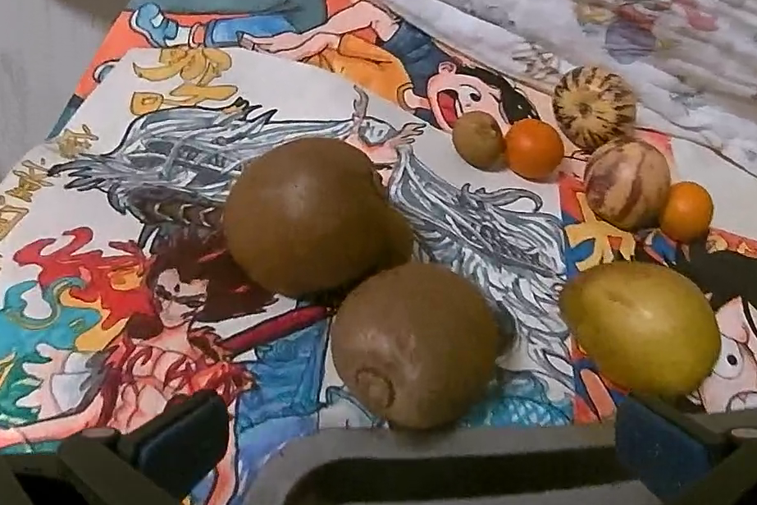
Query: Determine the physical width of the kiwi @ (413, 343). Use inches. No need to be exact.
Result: Roughly 2 inches.
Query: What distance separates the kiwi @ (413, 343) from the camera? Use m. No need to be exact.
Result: Depth: 0.19 metres.
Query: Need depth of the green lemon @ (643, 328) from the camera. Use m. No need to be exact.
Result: Approximately 0.23 metres.
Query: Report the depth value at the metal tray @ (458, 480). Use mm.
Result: Depth: 197 millimetres.
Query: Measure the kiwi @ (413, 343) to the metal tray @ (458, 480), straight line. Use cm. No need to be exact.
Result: About 5 centimetres.
